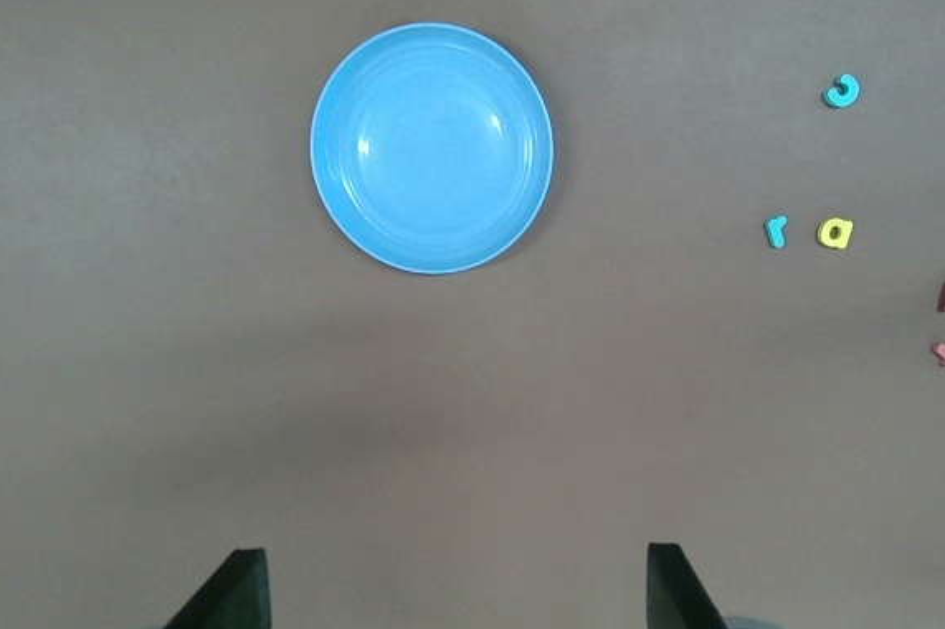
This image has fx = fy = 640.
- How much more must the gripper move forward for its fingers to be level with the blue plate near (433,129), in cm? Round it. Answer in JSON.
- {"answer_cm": 38}
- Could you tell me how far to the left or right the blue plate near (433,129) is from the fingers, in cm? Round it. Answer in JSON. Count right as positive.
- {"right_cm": -5}
